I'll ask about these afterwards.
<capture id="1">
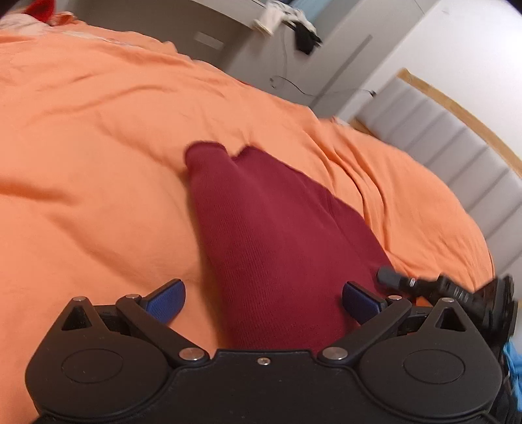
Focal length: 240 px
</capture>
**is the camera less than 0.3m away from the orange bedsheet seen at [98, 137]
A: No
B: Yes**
B: Yes

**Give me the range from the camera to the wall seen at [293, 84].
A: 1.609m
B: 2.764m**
A: 1.609m

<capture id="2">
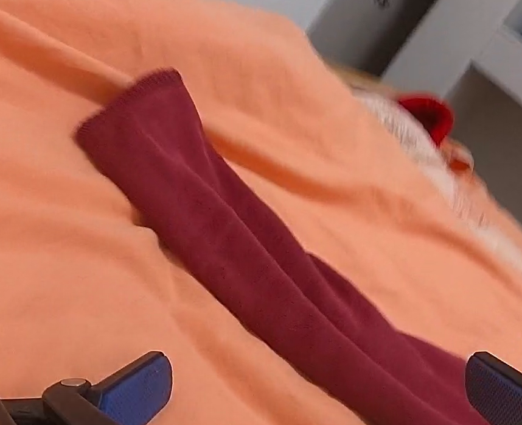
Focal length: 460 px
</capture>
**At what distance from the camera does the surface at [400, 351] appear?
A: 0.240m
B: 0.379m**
A: 0.240m

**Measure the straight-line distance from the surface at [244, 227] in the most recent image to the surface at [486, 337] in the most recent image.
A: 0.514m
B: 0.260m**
B: 0.260m

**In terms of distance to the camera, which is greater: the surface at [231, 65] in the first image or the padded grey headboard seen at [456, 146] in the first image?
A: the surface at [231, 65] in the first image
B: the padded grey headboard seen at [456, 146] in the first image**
A: the surface at [231, 65] in the first image

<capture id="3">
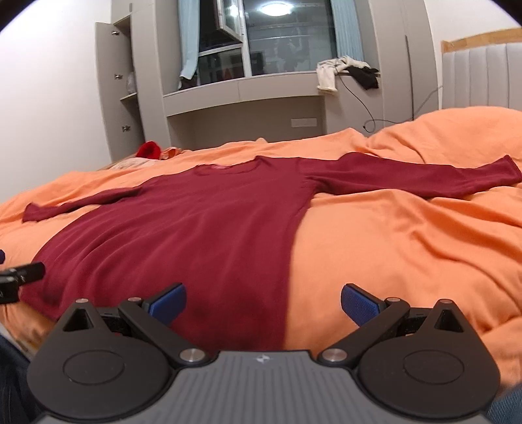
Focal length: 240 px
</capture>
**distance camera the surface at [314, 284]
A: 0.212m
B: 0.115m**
A: 0.212m

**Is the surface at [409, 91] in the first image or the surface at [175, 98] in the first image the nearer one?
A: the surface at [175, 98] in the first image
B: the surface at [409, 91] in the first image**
A: the surface at [175, 98] in the first image

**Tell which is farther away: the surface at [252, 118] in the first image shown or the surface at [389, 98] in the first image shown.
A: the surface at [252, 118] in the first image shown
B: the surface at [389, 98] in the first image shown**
B: the surface at [389, 98] in the first image shown

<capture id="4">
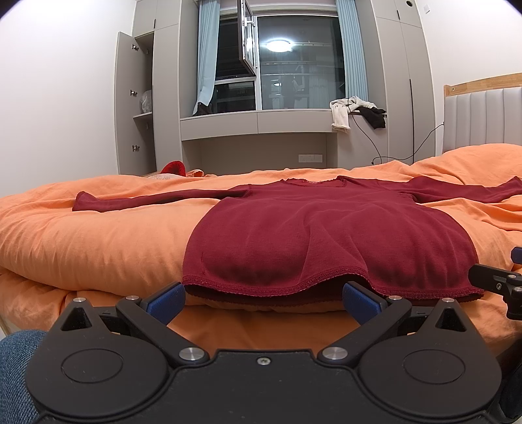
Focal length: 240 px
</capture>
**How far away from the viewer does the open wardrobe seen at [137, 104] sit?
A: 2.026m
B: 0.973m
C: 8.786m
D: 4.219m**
A: 2.026m

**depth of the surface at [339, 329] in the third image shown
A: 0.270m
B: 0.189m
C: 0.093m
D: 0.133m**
B: 0.189m

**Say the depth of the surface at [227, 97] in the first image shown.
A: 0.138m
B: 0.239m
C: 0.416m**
C: 0.416m

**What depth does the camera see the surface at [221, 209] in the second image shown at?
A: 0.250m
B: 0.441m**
A: 0.250m

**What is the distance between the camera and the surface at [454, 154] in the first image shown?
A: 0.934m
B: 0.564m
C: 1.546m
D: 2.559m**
A: 0.934m

